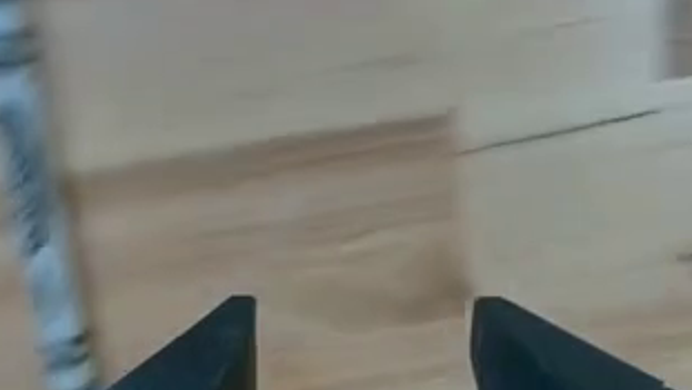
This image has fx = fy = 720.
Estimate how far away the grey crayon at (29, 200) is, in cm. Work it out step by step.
Physical size ≈ 1.2 cm
Edge pixels: (9, 205), (65, 192)
Size in the image = √((65 - 9)² + (205 - 192)²) = 57 px
Distance = focal length · physical size / size in the image = 720 · 1.2 / 57 = 15.2 cm
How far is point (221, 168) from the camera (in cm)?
14.2
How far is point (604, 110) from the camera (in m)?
0.136
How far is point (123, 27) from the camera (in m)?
0.132
